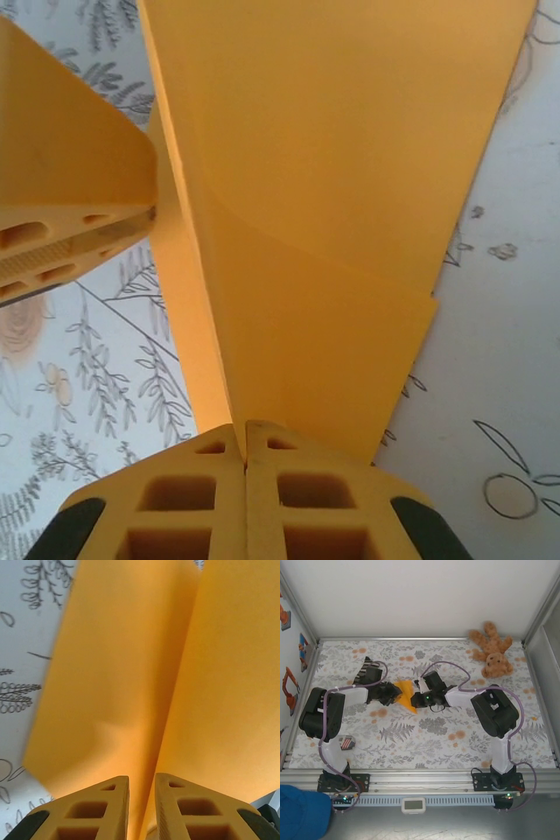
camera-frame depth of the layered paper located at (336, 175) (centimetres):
10.2
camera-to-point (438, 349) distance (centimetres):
9.6
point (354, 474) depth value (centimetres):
7.1
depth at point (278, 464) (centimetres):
7.3
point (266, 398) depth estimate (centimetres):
9.6
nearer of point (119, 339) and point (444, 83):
point (444, 83)
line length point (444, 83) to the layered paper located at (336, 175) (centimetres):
2.8
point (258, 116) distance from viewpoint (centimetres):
10.1
